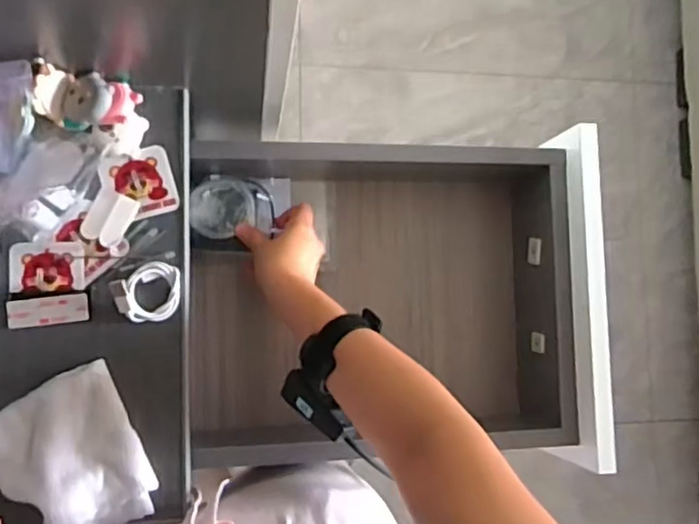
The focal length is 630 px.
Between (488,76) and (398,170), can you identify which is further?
(488,76)

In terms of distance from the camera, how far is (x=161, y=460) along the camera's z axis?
1.587 ft

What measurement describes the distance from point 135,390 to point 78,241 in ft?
0.410

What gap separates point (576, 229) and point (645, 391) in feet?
2.554

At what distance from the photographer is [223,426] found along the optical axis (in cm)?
62.8

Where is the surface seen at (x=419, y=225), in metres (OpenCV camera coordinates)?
(0.075, -0.039, 0.674)

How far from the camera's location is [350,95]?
48.97 inches

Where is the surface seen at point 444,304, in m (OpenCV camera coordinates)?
(0.103, 0.046, 0.676)

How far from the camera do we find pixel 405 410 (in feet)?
1.312

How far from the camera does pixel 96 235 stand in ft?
1.626

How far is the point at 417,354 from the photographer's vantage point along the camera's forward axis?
659 mm

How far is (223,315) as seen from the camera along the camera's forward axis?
63.6cm

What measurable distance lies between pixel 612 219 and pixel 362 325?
102.6 centimetres

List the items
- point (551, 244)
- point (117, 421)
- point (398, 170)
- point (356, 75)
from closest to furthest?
point (117, 421) < point (551, 244) < point (398, 170) < point (356, 75)

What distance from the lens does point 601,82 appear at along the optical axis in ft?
4.251

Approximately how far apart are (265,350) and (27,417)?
9.24 inches

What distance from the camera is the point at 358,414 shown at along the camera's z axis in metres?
0.438

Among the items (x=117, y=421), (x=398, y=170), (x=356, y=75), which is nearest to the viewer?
(x=117, y=421)

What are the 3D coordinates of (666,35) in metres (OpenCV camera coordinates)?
(0.651, -0.464, 1.285)

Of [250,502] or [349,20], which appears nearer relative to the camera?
[250,502]

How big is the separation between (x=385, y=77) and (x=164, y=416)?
92.6 centimetres

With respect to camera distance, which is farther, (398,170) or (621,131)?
(621,131)

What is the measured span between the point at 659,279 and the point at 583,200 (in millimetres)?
789
